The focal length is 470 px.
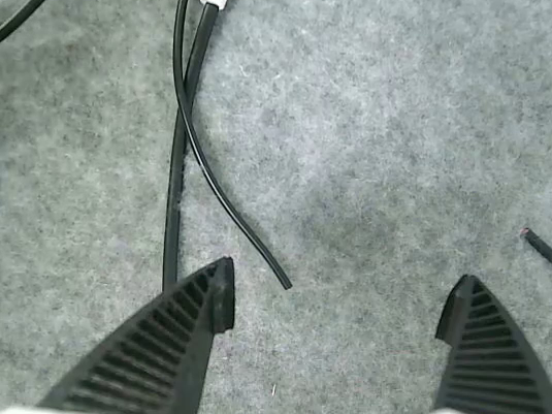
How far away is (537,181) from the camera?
0.201m

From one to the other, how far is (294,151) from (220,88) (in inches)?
1.53

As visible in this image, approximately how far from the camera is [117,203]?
0.180 m

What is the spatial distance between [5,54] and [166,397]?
0.157m

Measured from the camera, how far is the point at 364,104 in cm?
19.3

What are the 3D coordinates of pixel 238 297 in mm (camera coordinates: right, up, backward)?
(-15, -36, -186)

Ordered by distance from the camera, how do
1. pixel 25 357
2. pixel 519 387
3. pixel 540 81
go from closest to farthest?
pixel 519 387
pixel 25 357
pixel 540 81

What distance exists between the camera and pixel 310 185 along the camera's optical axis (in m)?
0.189

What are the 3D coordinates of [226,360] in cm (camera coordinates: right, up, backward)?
(-1.9, -6.0, -18.5)

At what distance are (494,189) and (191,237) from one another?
0.415ft

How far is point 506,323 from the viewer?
0.346ft

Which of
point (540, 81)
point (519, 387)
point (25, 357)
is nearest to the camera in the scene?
point (519, 387)

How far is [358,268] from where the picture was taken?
0.627 feet

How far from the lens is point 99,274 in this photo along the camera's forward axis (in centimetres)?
17.9

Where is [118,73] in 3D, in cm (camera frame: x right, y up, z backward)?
(-6.2, 5.2, -18.1)

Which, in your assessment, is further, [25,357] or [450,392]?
[25,357]

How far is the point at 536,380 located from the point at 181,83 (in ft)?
0.479

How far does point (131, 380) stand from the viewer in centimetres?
8.5

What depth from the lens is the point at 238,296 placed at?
0.609ft

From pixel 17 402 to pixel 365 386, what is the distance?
134 mm

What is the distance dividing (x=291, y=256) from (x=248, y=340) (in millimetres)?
37

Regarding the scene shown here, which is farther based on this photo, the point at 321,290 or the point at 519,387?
the point at 321,290
